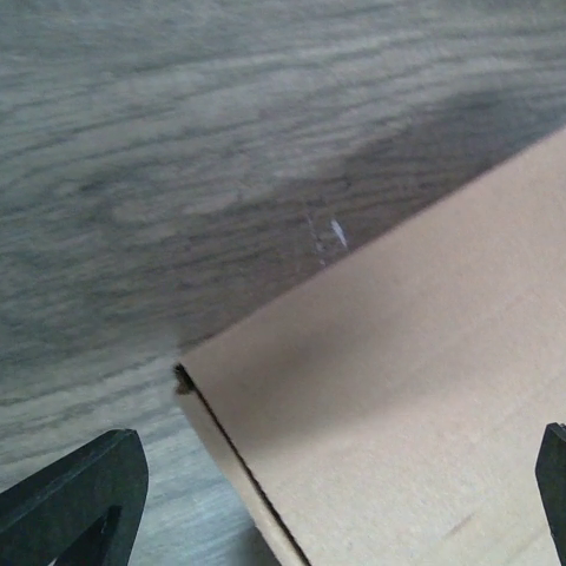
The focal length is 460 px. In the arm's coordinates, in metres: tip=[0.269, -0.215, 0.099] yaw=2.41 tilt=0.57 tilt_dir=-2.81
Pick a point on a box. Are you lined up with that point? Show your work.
Box: pixel (373, 412)
Going straight down, the gripper lands at: (301, 414)
Error right in the picture ≈ 0.022 m
Error up in the picture ≈ 0.000 m
Picture right, in the arm's axes = (cos(yaw), sin(yaw)) = (cos(2.41), sin(2.41)) = (-0.744, 0.668)
Picture up, in the arm's axes = (-sin(yaw), cos(yaw)) = (-0.668, -0.744)
Move = error right * picture right + error up * picture up = 0.022 * (-0.744, 0.668) + 0.000 * (-0.668, -0.744) = (-0.016, 0.015) m
Target = tip + move = (0.269, -0.215) + (-0.016, 0.015) = (0.253, -0.200) m
Length of the move = sqrt((-0.016)^2 + 0.015^2) = 0.022 m
Lined up (within 0.02 m)? 0.022 >= 0.02, so no
